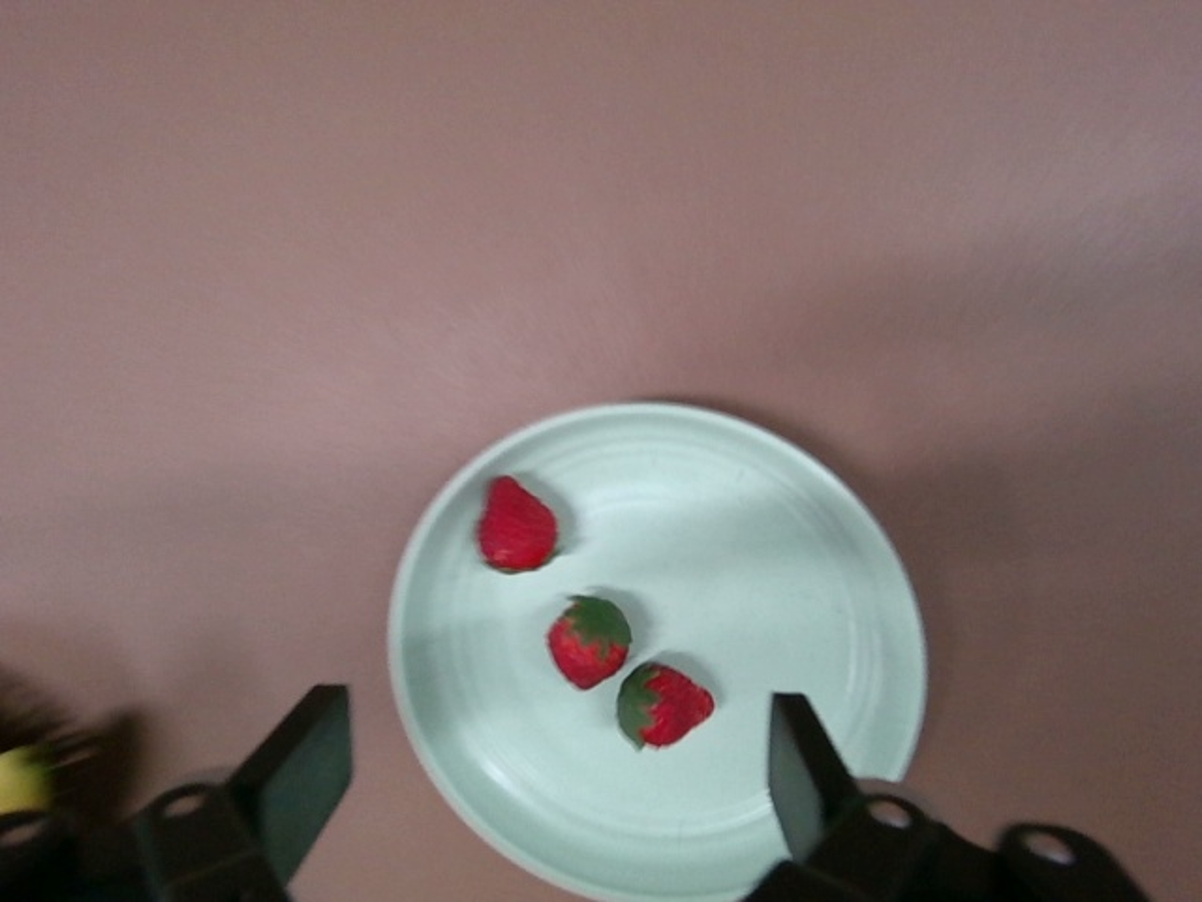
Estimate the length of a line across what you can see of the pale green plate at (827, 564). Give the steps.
Physical span ≈ 19.9 cm
Opposite edges: (449, 801), (851, 494)
Span in pixels = sqrt((851 - 449)^2 + (801 - 494)^2) = 506 px
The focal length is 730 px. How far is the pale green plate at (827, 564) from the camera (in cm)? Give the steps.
Distance from the camera = focal length * physical span / span in pixels = 730 * 19.9 / 506 = 28.7 cm
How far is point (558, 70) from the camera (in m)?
0.267
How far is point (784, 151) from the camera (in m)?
0.258
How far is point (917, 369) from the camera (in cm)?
26.2
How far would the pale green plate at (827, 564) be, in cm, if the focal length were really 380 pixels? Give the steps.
Distance from the camera = focal length * physical span / span in pixels = 380 * 19.9 / 506 = 14.9 cm
